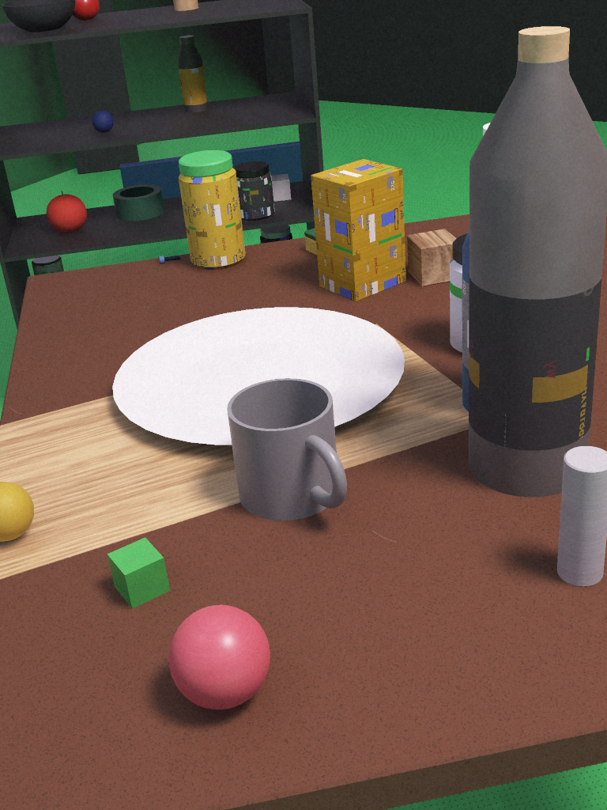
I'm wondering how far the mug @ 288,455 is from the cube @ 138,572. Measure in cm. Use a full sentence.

Between the cube @ 138,572 and the mug @ 288,455, the distance is 13.0 cm.

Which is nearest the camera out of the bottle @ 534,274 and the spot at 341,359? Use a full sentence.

In the comparison between the bottle @ 534,274 and the spot at 341,359, the closer to the camera is the bottle @ 534,274.

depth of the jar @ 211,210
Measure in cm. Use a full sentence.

The jar @ 211,210 sits 109.5 cm from the camera.

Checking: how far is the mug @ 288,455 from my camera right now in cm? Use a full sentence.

Looking through the camera, the mug @ 288,455 is about 66.7 cm away.

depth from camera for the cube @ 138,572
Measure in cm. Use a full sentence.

The distance between the lens and the cube @ 138,572 is 61.7 cm.

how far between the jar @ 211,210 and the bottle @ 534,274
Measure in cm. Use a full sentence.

The direct distance between the jar @ 211,210 and the bottle @ 534,274 works out to 56.2 cm.

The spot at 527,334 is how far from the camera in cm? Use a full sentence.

The estimated depth of the spot at 527,334 from the camera is 63.3 cm.

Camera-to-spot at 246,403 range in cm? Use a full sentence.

From the viewpoint of this photo, the spot at 246,403 is 71.6 cm away.

